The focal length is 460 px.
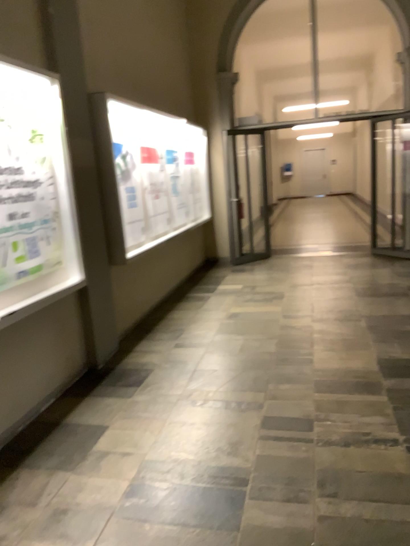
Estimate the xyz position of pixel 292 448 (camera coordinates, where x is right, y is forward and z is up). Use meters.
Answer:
(0.48, 2.46, -0.97)

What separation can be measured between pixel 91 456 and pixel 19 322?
91 cm

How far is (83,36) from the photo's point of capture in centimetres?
389

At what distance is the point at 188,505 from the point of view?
2.09 meters

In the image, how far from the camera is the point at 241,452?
8.07 feet

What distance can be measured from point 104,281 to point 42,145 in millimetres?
1271

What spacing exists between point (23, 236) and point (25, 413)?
1116mm

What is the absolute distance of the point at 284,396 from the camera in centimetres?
303

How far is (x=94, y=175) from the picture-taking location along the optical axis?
3898mm

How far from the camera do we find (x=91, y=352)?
3.71 meters

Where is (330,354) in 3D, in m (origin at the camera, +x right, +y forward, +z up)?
(1.01, 3.66, -0.70)

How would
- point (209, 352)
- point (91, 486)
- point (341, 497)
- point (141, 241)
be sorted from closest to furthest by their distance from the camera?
point (341, 497)
point (91, 486)
point (209, 352)
point (141, 241)

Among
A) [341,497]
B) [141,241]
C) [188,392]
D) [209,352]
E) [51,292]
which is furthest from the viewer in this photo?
[141,241]

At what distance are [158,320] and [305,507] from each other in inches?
123

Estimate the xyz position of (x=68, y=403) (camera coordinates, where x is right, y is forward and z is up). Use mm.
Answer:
(-944, 3180, -947)

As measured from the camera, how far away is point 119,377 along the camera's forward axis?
3.55 metres

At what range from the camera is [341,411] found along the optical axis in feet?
9.12

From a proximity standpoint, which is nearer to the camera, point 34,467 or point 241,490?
point 241,490

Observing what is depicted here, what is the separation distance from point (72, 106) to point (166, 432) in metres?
2.39

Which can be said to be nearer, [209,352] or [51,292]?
[51,292]

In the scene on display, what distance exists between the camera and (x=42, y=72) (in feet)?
9.99

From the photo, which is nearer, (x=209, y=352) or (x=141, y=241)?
(x=209, y=352)

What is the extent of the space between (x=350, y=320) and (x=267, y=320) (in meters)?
0.81
